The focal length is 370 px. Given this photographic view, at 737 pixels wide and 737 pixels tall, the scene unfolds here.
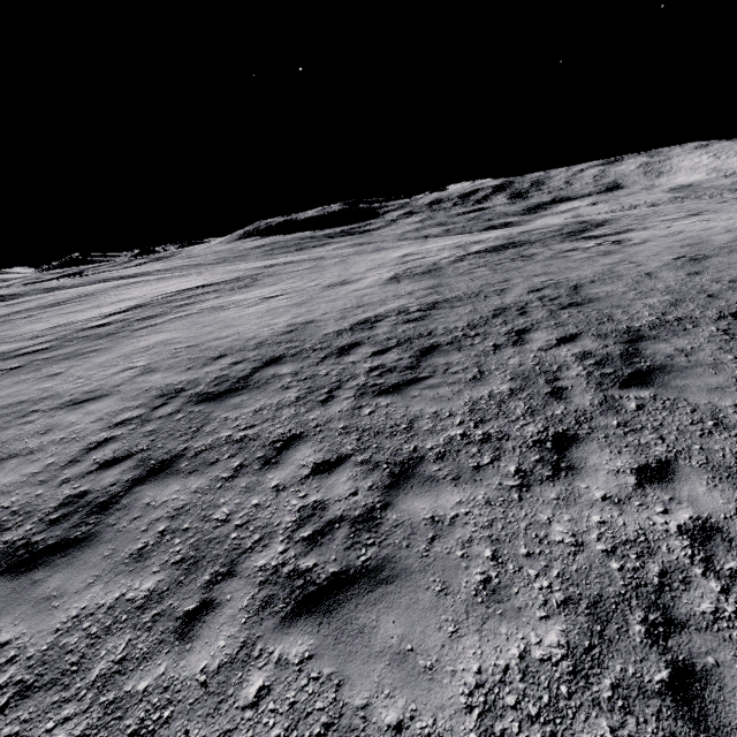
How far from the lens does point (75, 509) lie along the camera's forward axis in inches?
219

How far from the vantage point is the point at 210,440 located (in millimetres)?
6656

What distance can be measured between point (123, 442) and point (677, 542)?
8.53 metres

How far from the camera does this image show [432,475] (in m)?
4.90

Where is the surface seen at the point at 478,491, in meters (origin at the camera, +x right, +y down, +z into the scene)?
(1.35, 1.50, 4.51)

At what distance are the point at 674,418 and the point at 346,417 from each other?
191 inches

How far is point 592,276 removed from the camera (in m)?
11.8

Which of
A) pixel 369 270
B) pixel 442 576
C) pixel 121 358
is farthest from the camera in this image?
pixel 369 270

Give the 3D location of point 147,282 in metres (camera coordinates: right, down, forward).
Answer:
(-24.31, -9.46, 40.62)

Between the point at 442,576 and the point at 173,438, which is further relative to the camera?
the point at 173,438

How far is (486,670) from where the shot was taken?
2867 mm

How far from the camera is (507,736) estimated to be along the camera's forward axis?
252 centimetres

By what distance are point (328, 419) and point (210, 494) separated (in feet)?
7.28

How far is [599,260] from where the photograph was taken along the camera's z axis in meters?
13.8

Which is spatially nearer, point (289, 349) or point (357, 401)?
point (357, 401)

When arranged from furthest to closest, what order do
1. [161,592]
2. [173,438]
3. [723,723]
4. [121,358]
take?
[121,358], [173,438], [161,592], [723,723]

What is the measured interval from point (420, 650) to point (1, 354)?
23.9 metres

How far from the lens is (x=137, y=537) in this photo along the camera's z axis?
4.81m

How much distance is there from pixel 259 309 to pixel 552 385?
13.3m

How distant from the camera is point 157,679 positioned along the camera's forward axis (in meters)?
3.23

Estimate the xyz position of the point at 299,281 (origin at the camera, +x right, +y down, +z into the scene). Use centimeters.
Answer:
(-422, -535, 2267)

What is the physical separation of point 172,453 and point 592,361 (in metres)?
7.82

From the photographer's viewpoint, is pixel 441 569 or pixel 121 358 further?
pixel 121 358
